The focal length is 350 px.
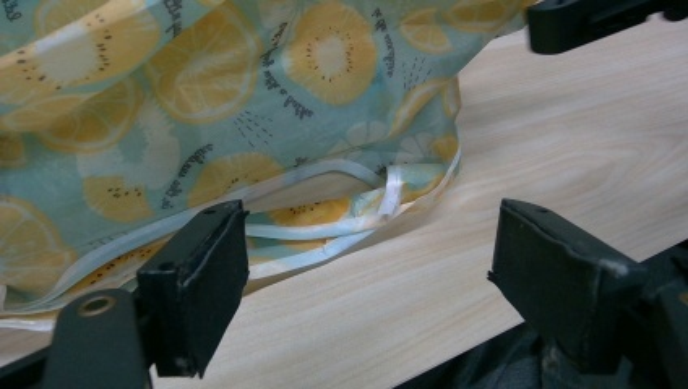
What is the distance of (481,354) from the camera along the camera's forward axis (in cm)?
16.1

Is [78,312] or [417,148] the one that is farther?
[417,148]

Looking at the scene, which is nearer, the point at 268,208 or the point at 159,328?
the point at 159,328

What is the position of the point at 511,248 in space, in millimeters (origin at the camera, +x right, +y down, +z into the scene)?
(42, 14, 88)

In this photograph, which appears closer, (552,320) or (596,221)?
(552,320)

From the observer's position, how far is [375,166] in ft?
0.648

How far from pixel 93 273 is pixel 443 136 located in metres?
0.188

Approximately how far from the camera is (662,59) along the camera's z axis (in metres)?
0.308

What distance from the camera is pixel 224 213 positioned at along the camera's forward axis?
0.089 meters

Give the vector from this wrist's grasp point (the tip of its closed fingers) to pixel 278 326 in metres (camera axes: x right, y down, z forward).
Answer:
(-0.039, 0.052, 0.044)

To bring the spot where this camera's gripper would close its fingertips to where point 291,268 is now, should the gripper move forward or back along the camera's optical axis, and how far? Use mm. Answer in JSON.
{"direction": "forward", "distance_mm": 58}

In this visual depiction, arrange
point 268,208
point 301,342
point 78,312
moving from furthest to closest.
point 268,208, point 301,342, point 78,312

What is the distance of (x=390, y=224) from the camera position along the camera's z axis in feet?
0.628

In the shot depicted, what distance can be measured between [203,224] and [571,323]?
8.2 centimetres

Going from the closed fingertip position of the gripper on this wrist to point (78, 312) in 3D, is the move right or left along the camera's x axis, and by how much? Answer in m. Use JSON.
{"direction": "left", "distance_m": 0.056}

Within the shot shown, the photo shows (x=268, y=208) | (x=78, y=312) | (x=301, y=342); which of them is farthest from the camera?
(x=268, y=208)

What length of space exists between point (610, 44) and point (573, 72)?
0.225ft

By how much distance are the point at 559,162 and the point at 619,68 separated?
0.461ft

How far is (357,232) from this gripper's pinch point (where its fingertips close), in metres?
0.074

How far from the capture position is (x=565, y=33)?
5.45 inches

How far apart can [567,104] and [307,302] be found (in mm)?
240

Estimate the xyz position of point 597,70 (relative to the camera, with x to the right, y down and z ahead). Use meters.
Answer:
(0.211, -0.104, 0.290)

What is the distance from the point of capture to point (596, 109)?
0.262m

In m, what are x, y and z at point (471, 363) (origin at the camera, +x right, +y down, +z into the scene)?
(0.058, 0.077, 0.159)

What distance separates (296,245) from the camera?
17.8 centimetres

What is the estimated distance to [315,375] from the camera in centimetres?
14.9
